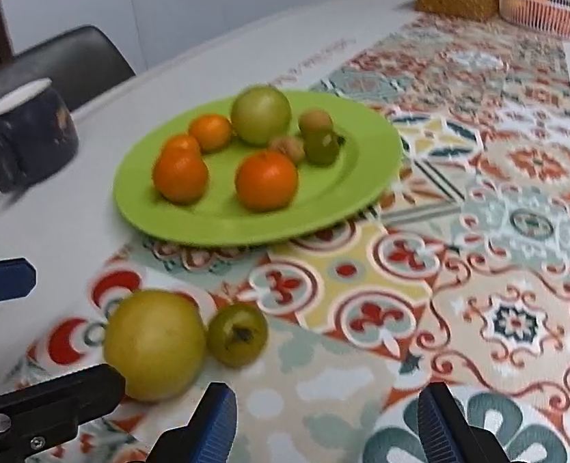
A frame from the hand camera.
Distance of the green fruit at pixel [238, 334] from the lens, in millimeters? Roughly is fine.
Roughly 185 mm

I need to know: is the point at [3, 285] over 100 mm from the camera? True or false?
True

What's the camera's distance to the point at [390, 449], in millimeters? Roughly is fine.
Roughly 156 mm

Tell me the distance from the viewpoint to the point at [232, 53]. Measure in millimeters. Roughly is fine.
Roughly 610 mm

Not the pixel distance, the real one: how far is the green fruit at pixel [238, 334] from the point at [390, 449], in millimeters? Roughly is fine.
Roughly 84 mm

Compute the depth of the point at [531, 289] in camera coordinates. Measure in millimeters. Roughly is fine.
Roughly 211 mm

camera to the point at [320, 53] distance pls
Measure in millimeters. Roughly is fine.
Roughly 562 mm

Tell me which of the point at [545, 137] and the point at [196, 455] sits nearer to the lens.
The point at [196, 455]

